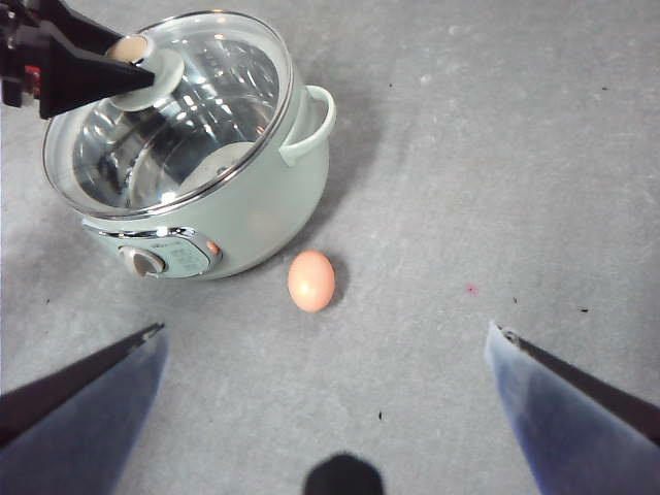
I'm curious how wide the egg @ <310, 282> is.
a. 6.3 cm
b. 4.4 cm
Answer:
b
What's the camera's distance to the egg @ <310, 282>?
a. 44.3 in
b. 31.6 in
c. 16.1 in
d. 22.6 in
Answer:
c
